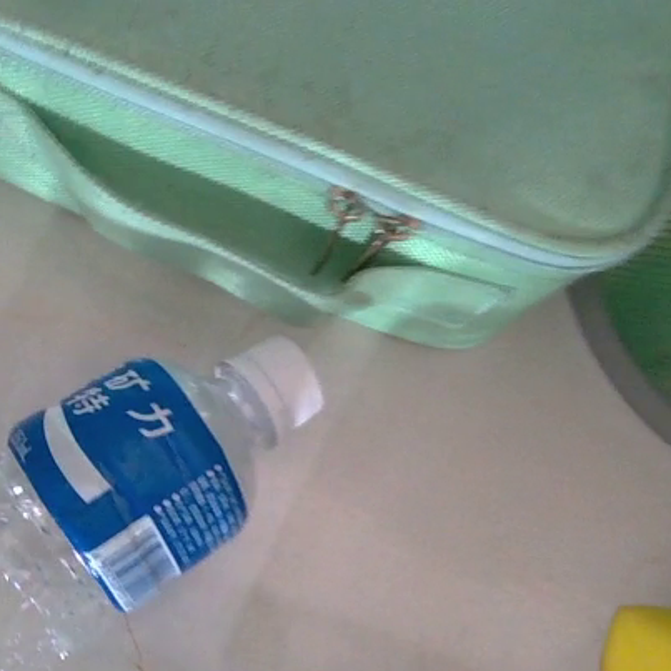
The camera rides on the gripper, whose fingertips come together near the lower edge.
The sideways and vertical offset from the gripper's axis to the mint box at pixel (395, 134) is three centimetres to the right and six centimetres up.
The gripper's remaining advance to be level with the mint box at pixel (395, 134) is thirteen centimetres.
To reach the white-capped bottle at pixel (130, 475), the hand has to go left.
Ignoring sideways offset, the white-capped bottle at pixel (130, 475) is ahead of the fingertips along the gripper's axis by seven centimetres.
